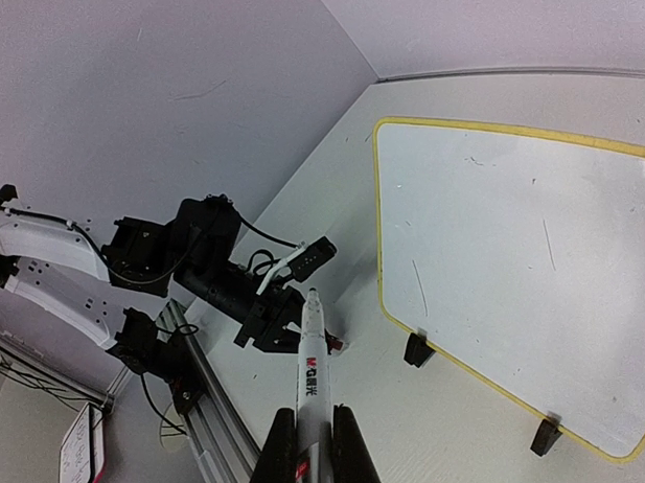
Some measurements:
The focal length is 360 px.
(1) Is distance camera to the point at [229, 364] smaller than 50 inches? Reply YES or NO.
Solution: YES.
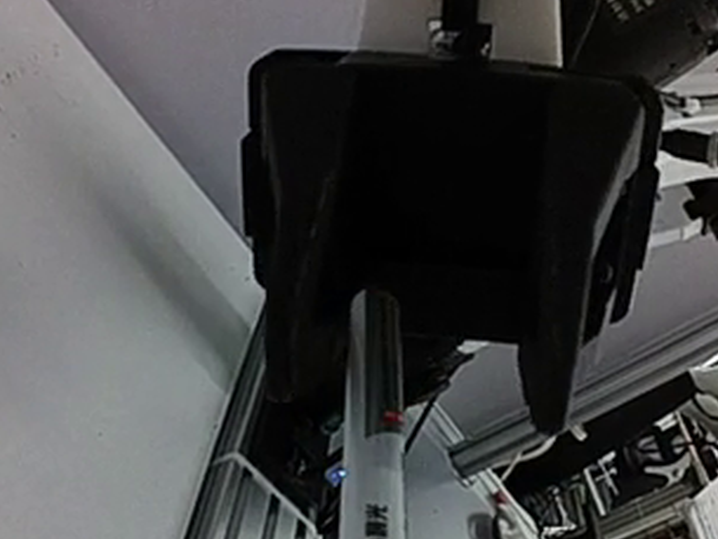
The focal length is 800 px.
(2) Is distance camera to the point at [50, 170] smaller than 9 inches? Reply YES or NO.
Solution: NO.
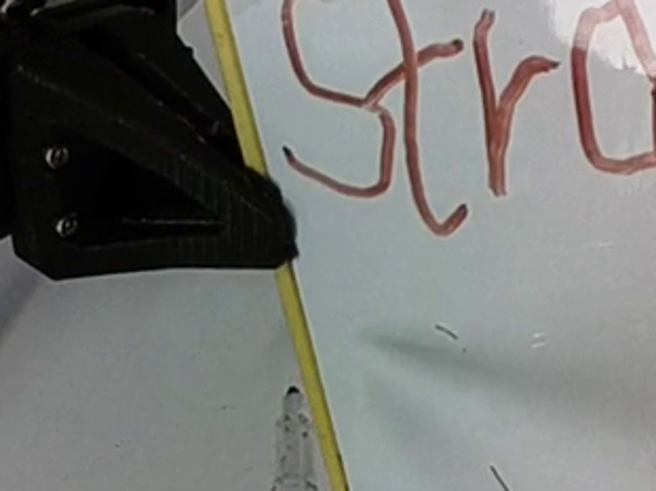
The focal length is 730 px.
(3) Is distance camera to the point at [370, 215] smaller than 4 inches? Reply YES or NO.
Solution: NO.
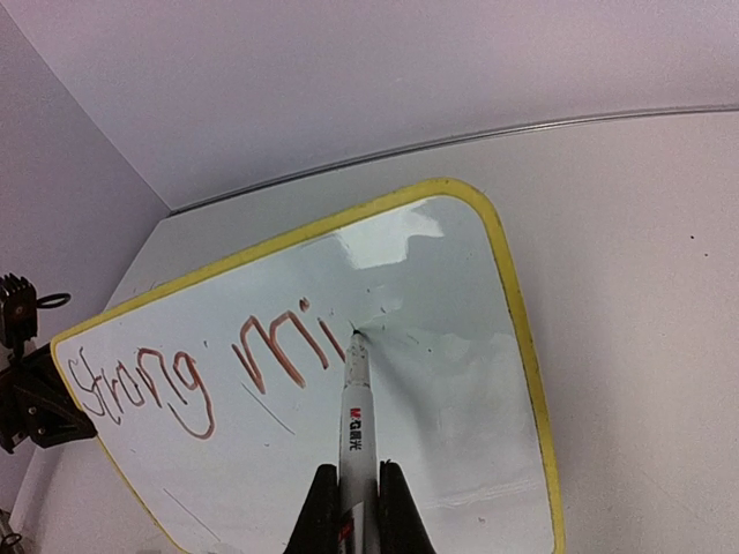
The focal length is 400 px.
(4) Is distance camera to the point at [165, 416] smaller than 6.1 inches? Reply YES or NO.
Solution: NO.
